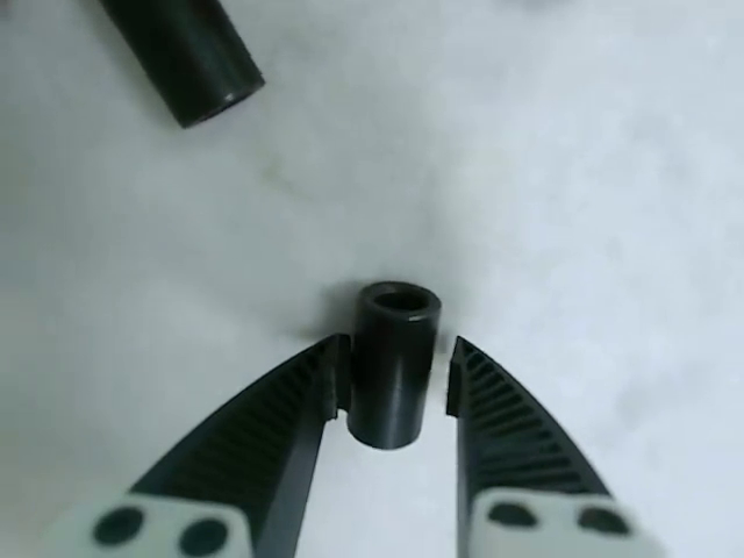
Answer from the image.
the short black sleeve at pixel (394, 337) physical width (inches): 0.8
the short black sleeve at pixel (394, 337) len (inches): 1.7
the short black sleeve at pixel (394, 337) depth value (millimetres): 124
